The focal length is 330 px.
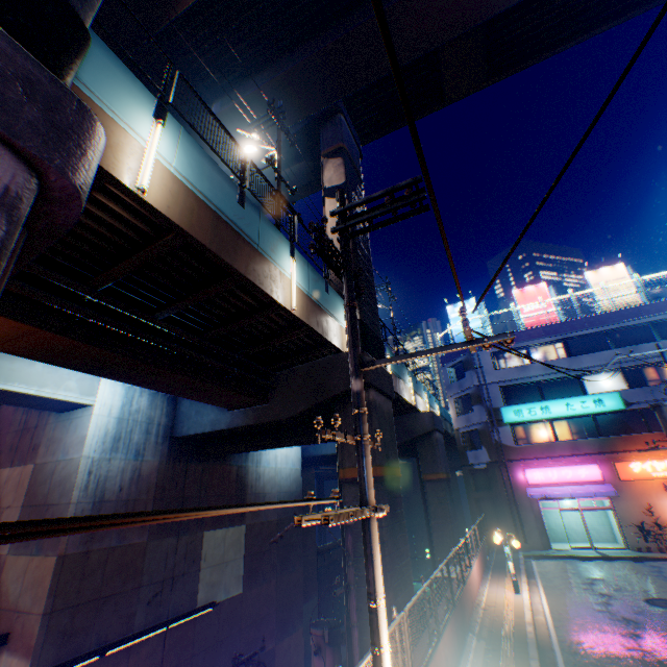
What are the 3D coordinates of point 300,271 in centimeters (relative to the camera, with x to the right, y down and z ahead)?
(-110, -209, 1122)

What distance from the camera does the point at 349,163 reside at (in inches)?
746

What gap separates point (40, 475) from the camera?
1270 cm

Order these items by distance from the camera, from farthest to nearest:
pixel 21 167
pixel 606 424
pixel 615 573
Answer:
1. pixel 606 424
2. pixel 615 573
3. pixel 21 167

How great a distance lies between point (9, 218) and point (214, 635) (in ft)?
61.8

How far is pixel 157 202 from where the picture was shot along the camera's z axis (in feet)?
20.6

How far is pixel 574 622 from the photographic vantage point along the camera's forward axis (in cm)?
1155

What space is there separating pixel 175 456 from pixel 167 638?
6.75 meters

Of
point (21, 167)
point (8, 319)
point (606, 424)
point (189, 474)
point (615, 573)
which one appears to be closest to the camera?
point (21, 167)

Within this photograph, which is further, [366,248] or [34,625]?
[366,248]

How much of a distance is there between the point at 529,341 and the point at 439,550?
17419mm

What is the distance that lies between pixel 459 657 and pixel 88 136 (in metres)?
14.2

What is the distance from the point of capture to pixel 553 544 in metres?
24.0

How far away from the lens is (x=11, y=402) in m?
11.9

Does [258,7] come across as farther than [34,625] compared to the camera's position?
Yes

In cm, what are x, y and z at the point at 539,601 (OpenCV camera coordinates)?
(843, 1100, 1366)

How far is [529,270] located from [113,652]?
88.9m

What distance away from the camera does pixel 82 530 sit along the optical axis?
1.65m

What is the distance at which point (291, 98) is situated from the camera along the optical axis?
61.0 feet

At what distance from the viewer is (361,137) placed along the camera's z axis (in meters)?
22.8

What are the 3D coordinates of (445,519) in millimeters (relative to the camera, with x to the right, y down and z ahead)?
(7322, 12159, 21797)

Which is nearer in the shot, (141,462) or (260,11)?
(141,462)

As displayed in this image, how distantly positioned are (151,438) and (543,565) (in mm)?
22513
